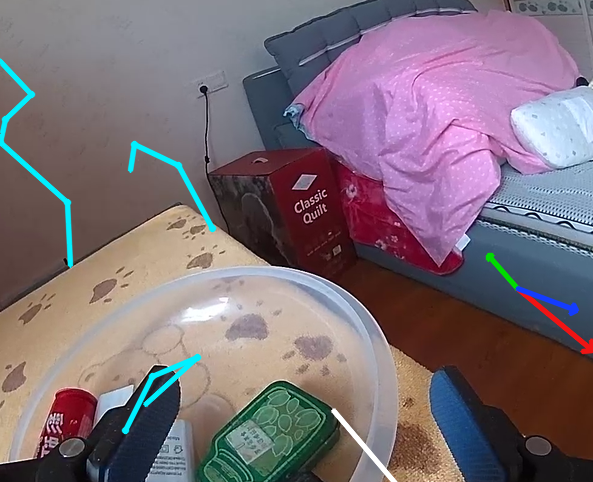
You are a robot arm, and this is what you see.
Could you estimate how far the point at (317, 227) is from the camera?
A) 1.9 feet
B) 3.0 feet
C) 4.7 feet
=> C)
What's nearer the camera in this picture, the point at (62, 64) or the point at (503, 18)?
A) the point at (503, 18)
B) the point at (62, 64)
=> B)
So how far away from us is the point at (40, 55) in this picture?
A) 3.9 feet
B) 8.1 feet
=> A)
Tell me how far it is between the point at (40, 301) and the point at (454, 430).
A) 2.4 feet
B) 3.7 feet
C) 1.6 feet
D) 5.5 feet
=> C)
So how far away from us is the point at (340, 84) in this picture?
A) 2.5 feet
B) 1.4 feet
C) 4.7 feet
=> C)
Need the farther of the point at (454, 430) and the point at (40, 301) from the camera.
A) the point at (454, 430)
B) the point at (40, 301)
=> B)
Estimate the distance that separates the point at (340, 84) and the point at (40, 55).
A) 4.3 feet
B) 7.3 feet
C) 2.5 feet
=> A)
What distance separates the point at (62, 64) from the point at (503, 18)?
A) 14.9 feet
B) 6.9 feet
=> B)
